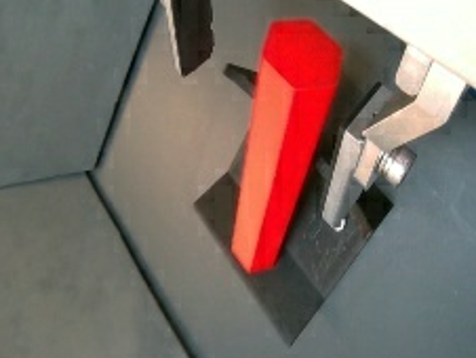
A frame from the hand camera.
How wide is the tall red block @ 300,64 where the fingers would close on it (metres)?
0.04 metres or so.
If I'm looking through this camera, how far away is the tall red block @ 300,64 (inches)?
Around 6 inches.
